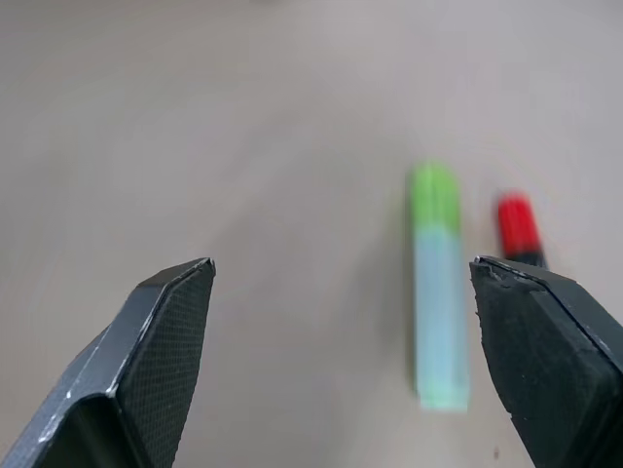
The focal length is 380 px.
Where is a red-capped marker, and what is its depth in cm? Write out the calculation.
Location: (518, 225)
Edge pixels: (500, 238), (537, 228)
Apparent span = sqrt((537 - 500)^2 + (238 - 228)^2) = 38 px
Actual span ≈ 1.9 cm
Depth = focal length * actual span / apparent span = 380 * 1.9 / 38 = 19.0 cm
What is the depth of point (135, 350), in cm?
6.0
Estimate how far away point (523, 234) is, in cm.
19.3
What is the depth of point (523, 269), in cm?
8.1
